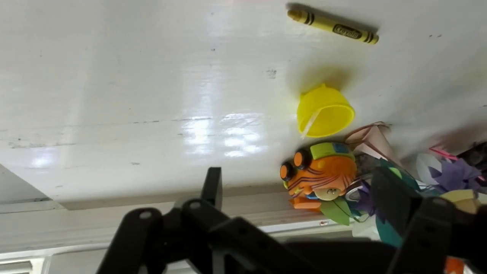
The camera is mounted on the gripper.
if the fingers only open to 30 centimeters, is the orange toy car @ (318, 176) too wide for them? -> No.
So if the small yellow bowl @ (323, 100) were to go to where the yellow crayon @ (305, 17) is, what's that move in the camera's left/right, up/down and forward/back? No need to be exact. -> 3 centimeters left, 5 centimeters up, 6 centimeters back.
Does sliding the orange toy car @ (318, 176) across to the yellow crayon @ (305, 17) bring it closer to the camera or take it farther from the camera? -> Closer.
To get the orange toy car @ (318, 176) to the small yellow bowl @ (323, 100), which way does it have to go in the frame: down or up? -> Up.
